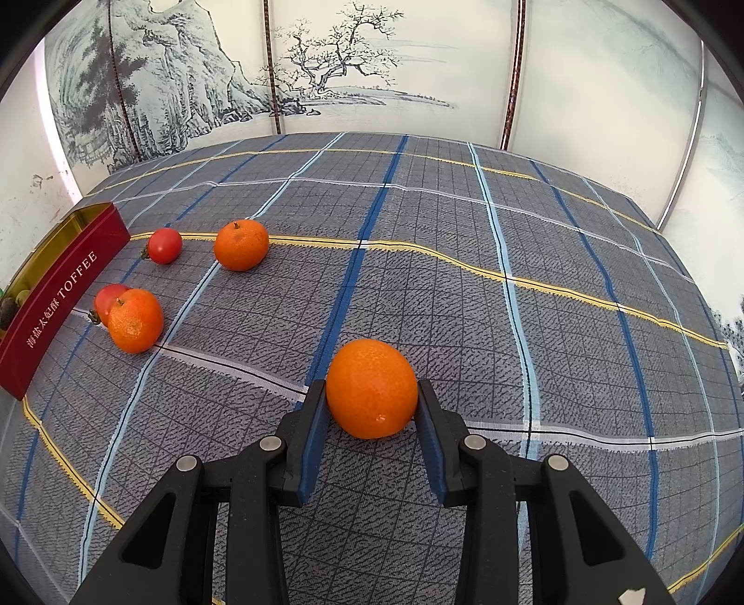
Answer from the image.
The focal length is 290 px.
Operator: How much jaw opening does the orange at pixel x=372, y=388 require?
A) 7.3 cm B) 3.5 cm
Robot: B) 3.5 cm
Operator: How far is the orange at pixel x=372, y=388 from the checked blue-grey cloth at pixel x=465, y=278?
A) 11.1 cm B) 6.8 cm
Robot: A) 11.1 cm
Operator: Checking: how far is the orange at pixel x=372, y=388 from my camera right now?
A) 4.6 cm B) 1.1 cm C) 2.2 cm D) 9.7 cm
Robot: D) 9.7 cm
